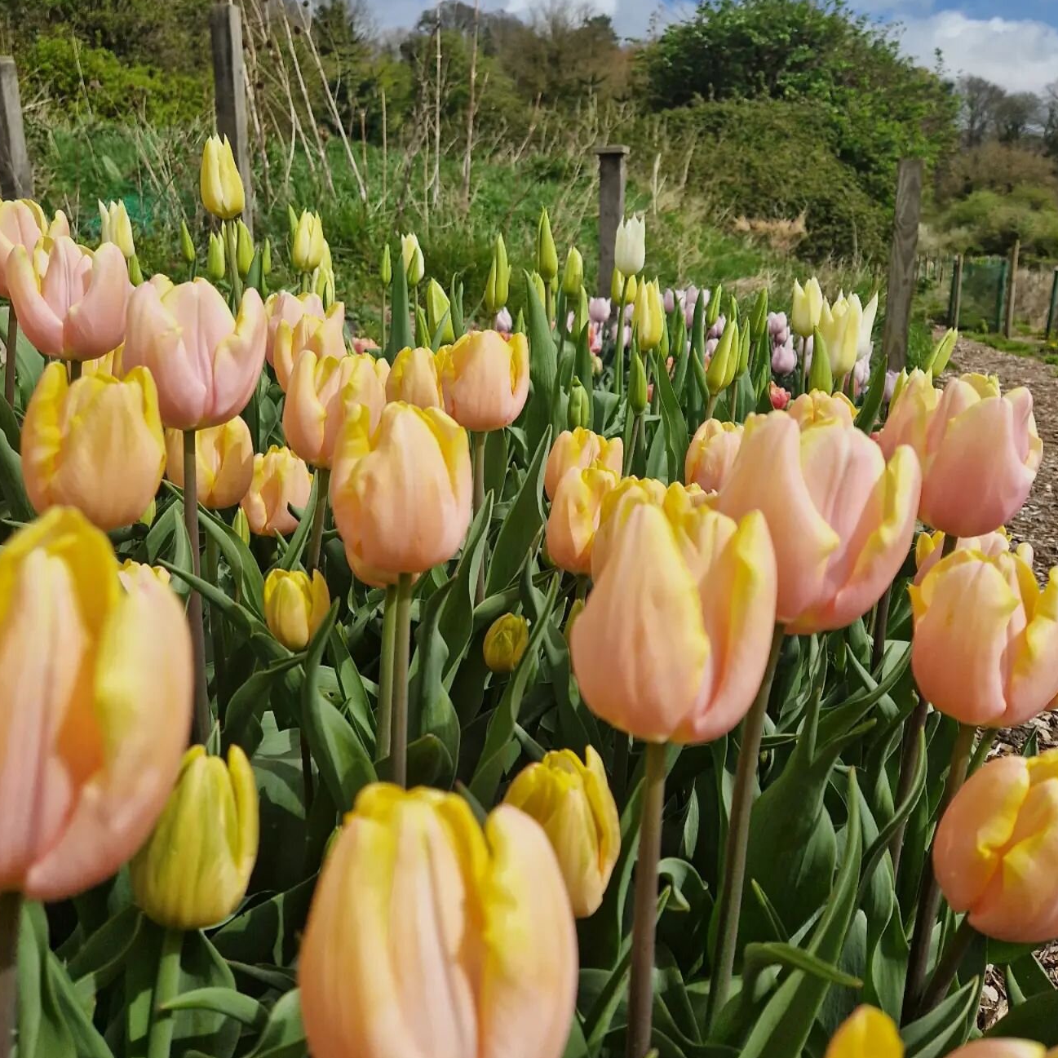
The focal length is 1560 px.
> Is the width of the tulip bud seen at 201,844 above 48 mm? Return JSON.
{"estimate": false}
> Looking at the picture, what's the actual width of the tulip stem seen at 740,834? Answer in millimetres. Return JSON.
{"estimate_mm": 6}
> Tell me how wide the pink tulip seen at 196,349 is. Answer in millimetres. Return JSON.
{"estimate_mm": 62}
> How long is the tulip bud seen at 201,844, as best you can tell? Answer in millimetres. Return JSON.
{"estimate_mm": 56}
